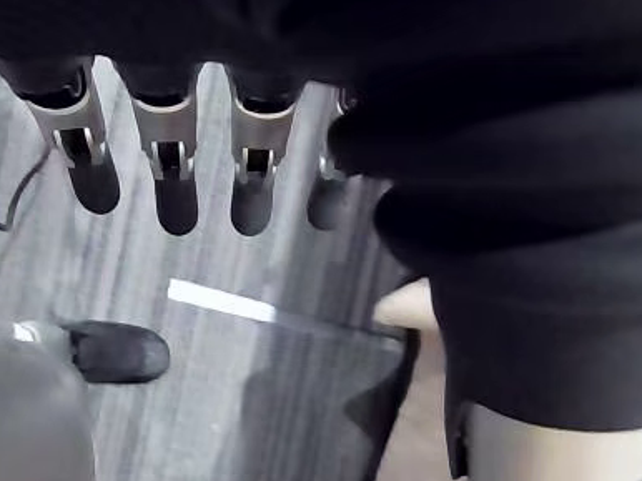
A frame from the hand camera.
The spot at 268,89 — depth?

about 13.2 cm

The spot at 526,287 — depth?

about 6.4 cm

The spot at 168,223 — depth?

about 19.3 cm

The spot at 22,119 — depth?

about 54.0 cm

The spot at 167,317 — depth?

about 56.9 cm

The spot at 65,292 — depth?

about 53.4 cm

